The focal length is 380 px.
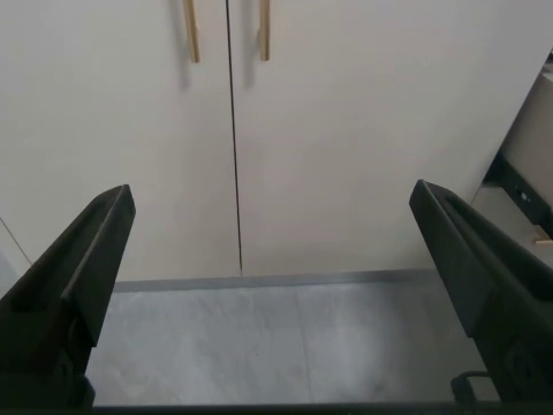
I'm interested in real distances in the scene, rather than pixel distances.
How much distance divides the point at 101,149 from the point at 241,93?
0.689 feet

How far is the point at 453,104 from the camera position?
0.529m

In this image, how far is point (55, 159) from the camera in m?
0.508

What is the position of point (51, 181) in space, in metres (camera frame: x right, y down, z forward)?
(-0.336, -0.039, 0.532)

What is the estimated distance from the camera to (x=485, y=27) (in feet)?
1.506

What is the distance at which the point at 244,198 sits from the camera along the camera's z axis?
0.602 m

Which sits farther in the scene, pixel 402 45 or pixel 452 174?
pixel 452 174

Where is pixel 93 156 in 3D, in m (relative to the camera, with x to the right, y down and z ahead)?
(-0.259, -0.073, 0.511)

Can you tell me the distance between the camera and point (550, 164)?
0.536m

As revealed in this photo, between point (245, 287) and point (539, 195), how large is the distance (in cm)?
55.9

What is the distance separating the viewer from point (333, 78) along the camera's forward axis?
1.575 ft

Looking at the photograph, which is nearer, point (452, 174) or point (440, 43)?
point (440, 43)

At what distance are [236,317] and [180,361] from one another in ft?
0.470

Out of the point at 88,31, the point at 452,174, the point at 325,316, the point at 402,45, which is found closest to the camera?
the point at 88,31

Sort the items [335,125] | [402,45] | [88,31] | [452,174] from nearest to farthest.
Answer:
[88,31] < [402,45] < [335,125] < [452,174]

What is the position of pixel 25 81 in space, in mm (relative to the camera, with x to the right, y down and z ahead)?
(-301, -152, 425)

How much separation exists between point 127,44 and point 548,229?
601 millimetres

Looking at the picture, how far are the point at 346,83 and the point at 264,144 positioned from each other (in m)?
0.135

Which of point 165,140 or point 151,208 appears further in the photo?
point 151,208

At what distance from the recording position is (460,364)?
761 millimetres

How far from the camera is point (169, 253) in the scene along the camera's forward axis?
0.670m

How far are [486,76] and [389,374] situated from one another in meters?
0.546

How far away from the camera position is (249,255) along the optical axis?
0.702m
